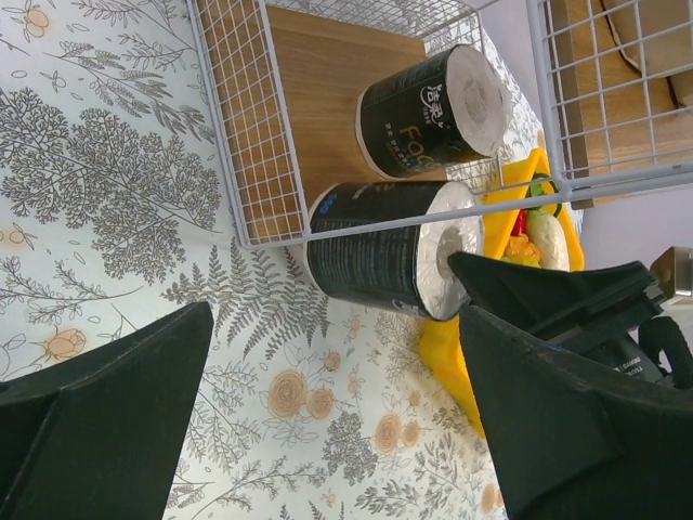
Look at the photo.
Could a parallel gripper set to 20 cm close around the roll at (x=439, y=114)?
yes

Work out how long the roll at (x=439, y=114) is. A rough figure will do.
about 15 cm

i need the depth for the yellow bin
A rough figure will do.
about 46 cm

